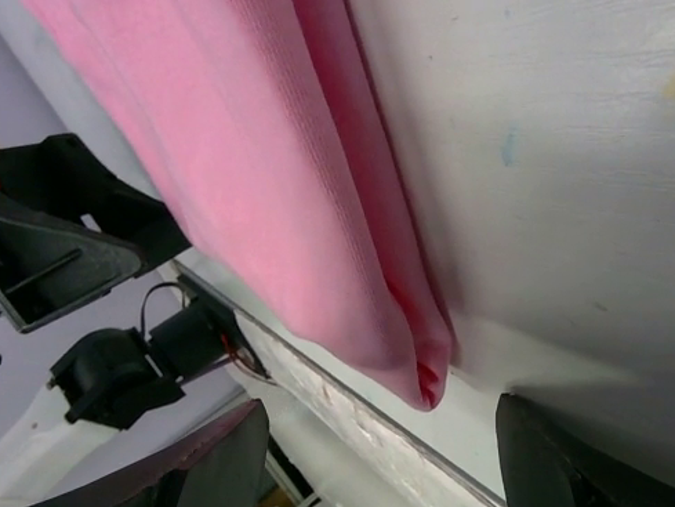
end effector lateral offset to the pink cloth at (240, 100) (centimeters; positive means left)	3.0
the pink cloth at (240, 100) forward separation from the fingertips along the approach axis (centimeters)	3.4
